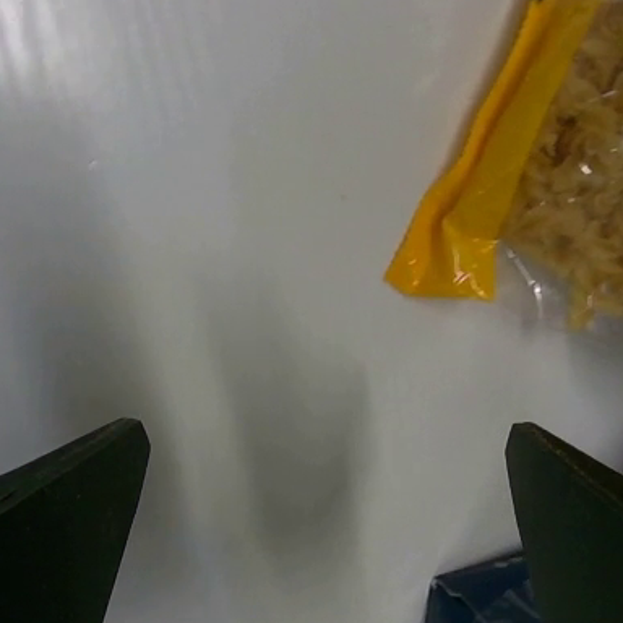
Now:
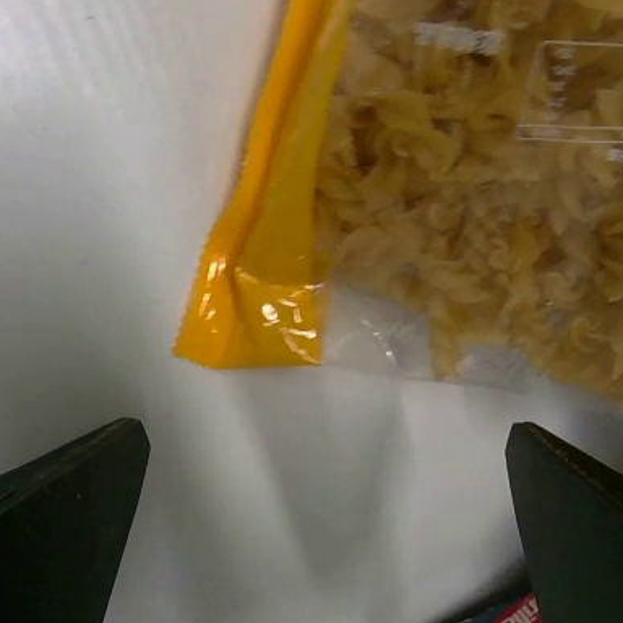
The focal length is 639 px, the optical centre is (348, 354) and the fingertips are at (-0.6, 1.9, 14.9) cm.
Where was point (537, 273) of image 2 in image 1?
out of view
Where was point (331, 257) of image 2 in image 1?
[515, 223]
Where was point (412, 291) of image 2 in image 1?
[562, 260]
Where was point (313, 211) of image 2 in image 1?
[517, 185]
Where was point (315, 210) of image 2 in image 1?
[518, 184]
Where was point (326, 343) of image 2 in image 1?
[497, 287]
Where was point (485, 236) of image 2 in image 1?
out of view
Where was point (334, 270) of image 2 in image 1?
[512, 234]
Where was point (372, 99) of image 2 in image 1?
[577, 111]
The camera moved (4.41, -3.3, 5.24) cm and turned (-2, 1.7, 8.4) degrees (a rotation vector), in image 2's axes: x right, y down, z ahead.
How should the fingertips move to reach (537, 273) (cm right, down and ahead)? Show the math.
In image 1: out of view, so can't triangulate
Estimated depth: about 15.1 cm
Right of the camera = (x - centre x) * depth / focal length = (537 - 348) * 15.1 / 639 = 4.5 cm
Down from the camera = (y - centre y) * depth / focal length = (273 - 354) * 15.1 / 639 = -1.9 cm
Offset = (right, down, depth) - fingertips = (4.5, -1.9, 15.1) - (-0.6, 1.9, 14.9) = (5.1, -3.8, 0.2) cm
Would closing now pinch that exact spot? no
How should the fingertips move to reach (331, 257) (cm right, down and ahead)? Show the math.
In image 1: (515, 223)
Lens distortion: small
Without the rotation = (515, 223) rotated by (2, -1.7, -8.4) degrees = (474, 179)
Parallax in x = 474 - 331 = 143 px
Pixels from centre = 474 - 348 = 126 px
Depth = (focal length * move right - pixels from centre * move ahead) / parallax = (639 * 4.41 - 126 * 5.24) / 143 = (2817.99 - 660.24) / 143 = 2157.75 / 143 = 15.1 cm
Right of the camera = (x - centre x) * depth / focal length = (331 - 348) * 15.1 / 639 = -0.4 cm
Down from the camera = (y - centre y) * depth / focal length = (257 - 354) * 15.1 / 639 = -2.3 cm
Offset = (right, down, depth) - fingertips = (-0.4, -2.3, 15.1) - (-0.6, 1.9, 14.9) = (0.2, -4.2, 0.2) cm
Would closing now pinch that exact spot? no
